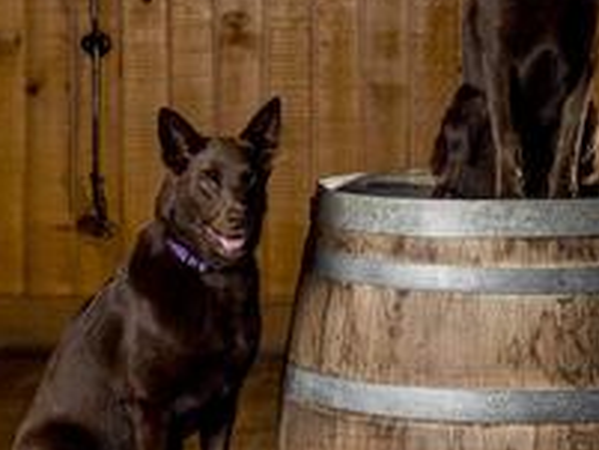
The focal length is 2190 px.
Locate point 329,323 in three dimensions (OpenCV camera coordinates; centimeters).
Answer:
(4, 13, 289)

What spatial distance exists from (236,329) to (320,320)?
0.11 meters

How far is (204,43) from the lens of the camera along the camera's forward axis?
6814 millimetres

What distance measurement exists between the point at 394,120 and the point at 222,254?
3978 millimetres

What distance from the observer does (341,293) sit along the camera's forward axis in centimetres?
289

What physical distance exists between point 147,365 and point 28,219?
408cm

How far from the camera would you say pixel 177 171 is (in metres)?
2.97

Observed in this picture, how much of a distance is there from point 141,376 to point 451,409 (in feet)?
1.40

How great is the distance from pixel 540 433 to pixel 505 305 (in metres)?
0.17

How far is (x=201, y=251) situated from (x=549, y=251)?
1.54ft

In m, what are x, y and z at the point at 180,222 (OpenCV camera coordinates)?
(-0.16, 0.00, 2.91)

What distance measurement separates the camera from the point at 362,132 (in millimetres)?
6824

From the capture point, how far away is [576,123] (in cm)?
297

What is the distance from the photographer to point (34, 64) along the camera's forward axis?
6863mm

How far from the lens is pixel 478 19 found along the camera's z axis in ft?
9.89

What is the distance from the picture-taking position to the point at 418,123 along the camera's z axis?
6820mm

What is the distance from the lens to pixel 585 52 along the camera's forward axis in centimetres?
299

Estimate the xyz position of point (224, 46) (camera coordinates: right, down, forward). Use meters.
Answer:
(-0.23, -0.56, 6.82)
